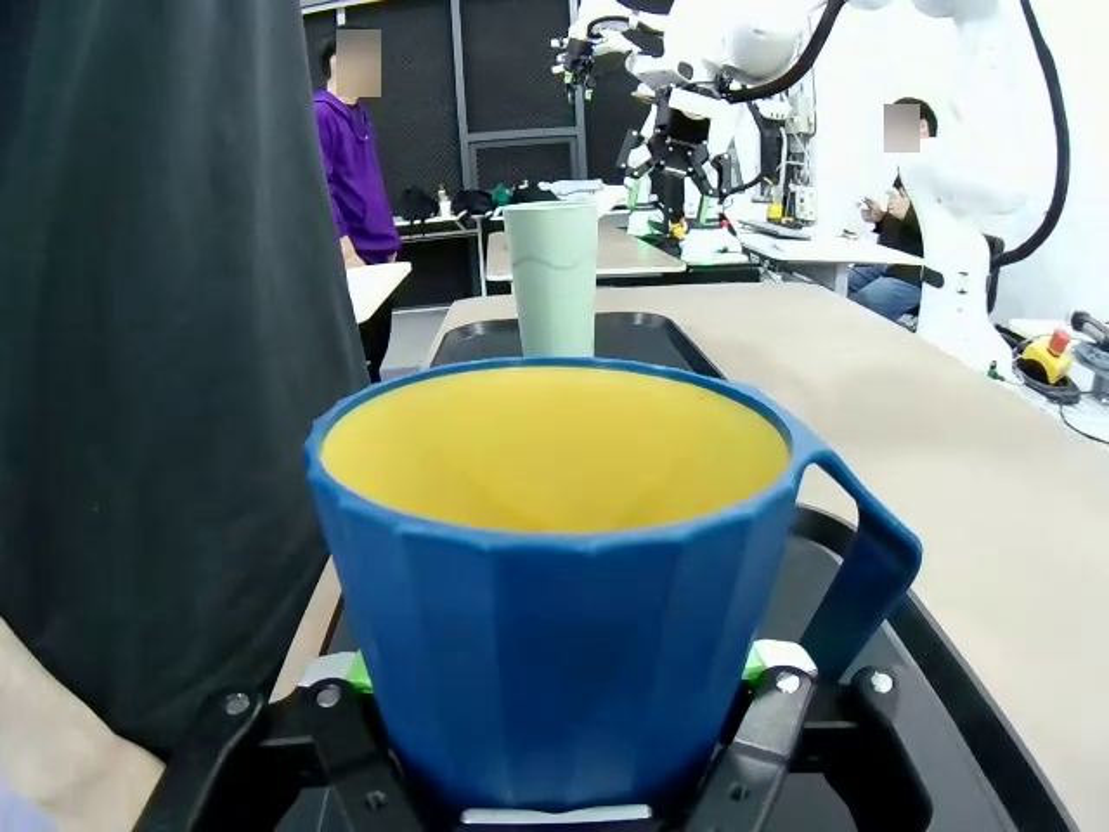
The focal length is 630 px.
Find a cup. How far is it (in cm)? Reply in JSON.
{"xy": [551, 234], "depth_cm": 51.8}
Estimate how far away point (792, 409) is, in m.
0.484
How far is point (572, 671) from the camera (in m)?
0.070
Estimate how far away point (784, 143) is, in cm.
448.3
